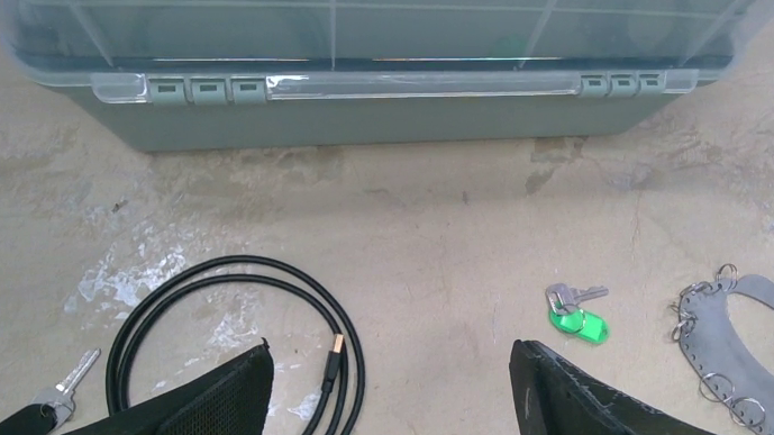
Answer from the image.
Q: Which way, and how far, should the hand shift sideways to be centered on the silver key near (54,395) in cm? Answer in a sentence.
A: In the left-right direction, the silver key near (54,395) is displaced from the claw by 22.4 cm left.
Q: Along the direction of approach, how far does the silver key near (54,395) lie ahead of the tips in cm? Answer in a sentence.
A: The gripper's remaining advance to be level with the silver key near (54,395) is 6.1 cm.
